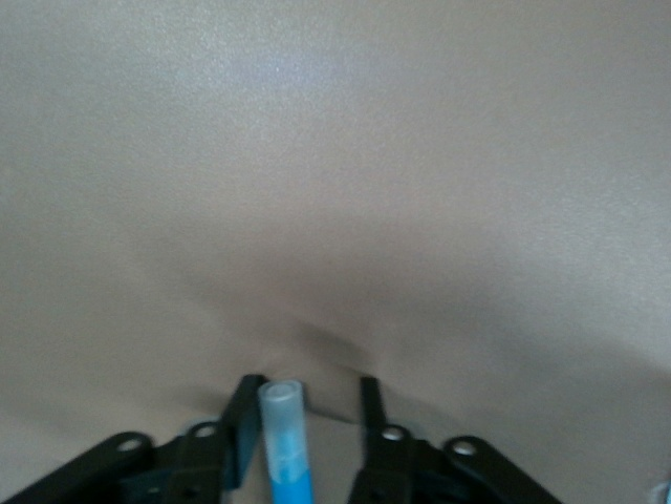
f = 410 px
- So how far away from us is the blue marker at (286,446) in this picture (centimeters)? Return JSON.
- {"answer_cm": 14.9}
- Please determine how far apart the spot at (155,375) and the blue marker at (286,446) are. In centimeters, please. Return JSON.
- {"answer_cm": 5.7}
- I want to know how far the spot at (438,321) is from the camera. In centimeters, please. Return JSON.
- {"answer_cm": 15.1}
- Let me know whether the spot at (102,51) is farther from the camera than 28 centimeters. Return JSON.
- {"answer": false}
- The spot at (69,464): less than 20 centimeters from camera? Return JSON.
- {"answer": true}
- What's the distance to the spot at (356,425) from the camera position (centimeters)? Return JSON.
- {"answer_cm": 15.9}
